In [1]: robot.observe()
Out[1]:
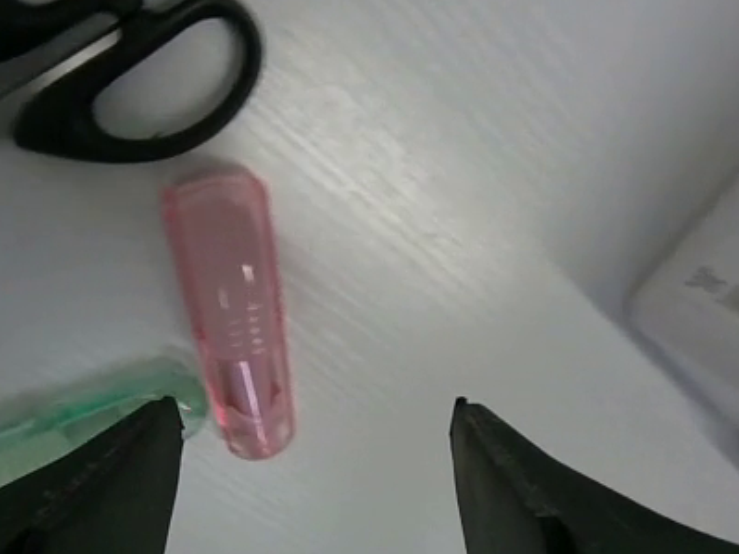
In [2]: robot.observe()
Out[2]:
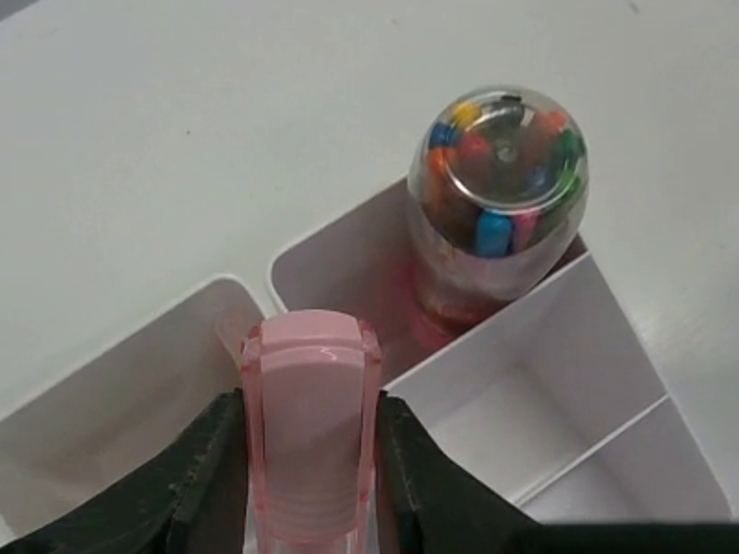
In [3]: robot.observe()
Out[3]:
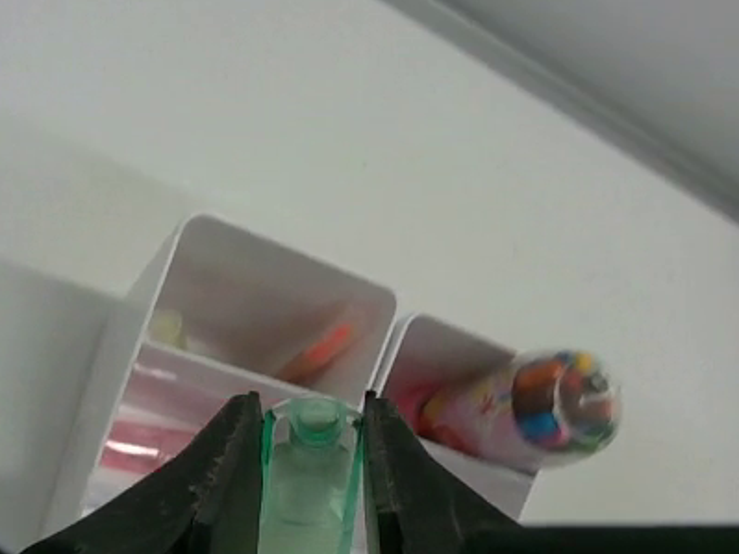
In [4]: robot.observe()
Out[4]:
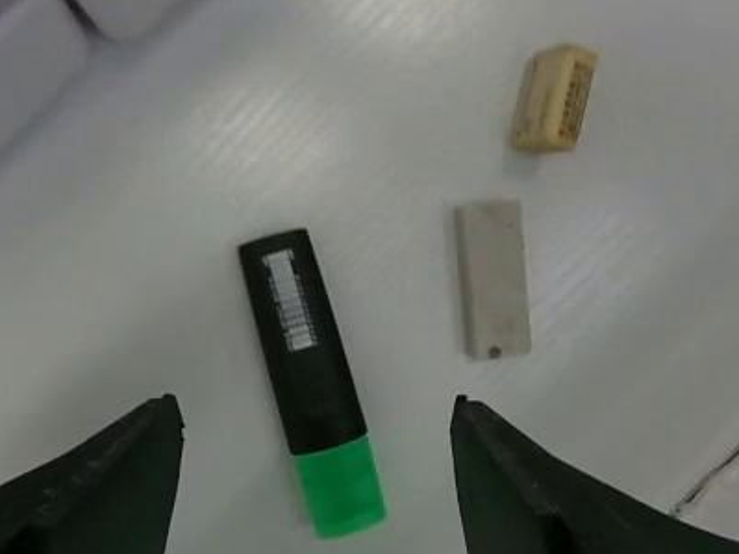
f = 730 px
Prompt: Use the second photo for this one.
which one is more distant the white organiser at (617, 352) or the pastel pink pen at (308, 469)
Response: The white organiser

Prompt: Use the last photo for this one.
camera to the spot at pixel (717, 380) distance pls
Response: 0.277 m

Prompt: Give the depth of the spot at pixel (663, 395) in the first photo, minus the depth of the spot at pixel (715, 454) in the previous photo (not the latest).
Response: -0.329 m

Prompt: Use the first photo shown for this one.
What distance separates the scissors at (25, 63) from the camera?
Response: 0.160 m

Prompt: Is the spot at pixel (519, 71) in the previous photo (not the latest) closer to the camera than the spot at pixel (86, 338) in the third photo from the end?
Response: No

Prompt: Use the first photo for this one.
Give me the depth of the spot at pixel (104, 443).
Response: 0.112 m

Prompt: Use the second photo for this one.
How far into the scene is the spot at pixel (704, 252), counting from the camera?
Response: 0.362 m

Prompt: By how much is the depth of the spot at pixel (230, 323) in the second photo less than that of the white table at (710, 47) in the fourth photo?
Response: 0.041 m

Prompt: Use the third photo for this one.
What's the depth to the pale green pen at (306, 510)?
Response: 0.144 m

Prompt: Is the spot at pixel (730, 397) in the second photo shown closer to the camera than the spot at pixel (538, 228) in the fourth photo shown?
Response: No

